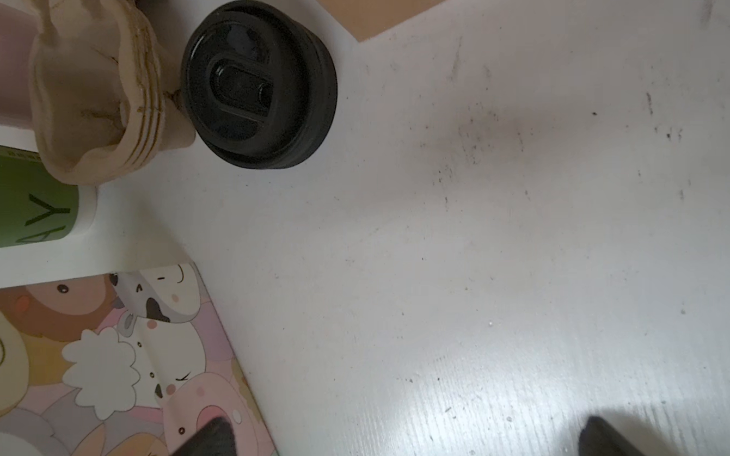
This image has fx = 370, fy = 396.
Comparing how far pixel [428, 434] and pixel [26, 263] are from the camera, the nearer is pixel [428, 434].
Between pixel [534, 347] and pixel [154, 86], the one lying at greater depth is pixel [154, 86].
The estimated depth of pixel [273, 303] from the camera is 26.3 centimeters.
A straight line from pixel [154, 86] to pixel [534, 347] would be 26.3 centimeters long.
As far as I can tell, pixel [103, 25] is 25.3 centimeters from the camera.
